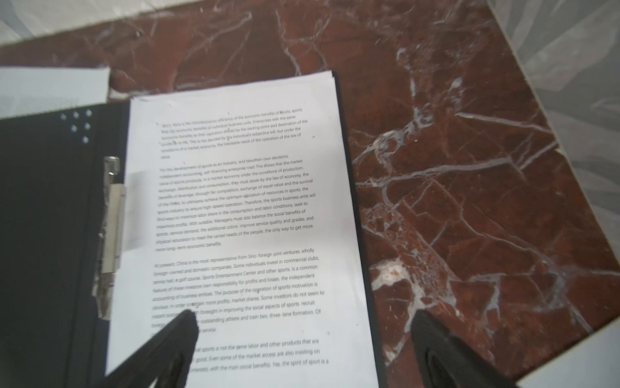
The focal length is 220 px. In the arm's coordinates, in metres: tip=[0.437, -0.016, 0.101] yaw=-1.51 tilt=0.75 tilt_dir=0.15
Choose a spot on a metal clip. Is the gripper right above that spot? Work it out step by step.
Metal clip: at (115, 190)
Going straight down, the gripper lands at: (309, 292)
Offset right in the picture ≈ -0.163 m
Offset up in the picture ≈ 0.080 m
Picture right, in the arm's axes = (cos(yaw), sin(yaw)) = (cos(-1.51), sin(-1.51)) = (0.061, -0.998)
Picture up, in the arm's axes = (-sin(yaw), cos(yaw)) = (0.998, 0.061)
Move = offset right × picture right + offset up × picture up = -0.163 × (0.061, -0.998) + 0.080 × (0.998, 0.061) = (0.070, 0.168) m
Target = tip + move = (0.437, -0.016) + (0.070, 0.168) = (0.507, 0.152) m
Distance to move = √(0.070² + 0.168²) = 0.182 m
Lined up (within 0.02 m)? 0.182 ≥ 0.02, so no
